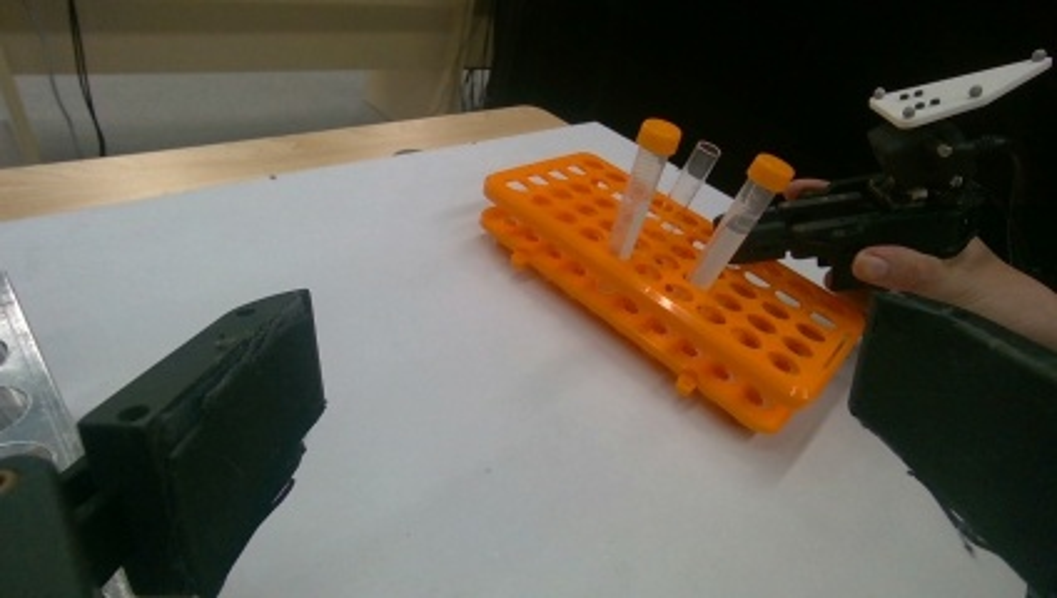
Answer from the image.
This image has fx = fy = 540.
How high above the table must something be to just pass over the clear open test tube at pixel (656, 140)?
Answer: About 5.1 inches.
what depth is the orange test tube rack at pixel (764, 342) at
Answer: About 11.6 inches.
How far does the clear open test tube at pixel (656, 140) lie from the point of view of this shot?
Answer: About 11.0 inches.
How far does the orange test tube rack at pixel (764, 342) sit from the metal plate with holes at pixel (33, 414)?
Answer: About 11.9 inches.
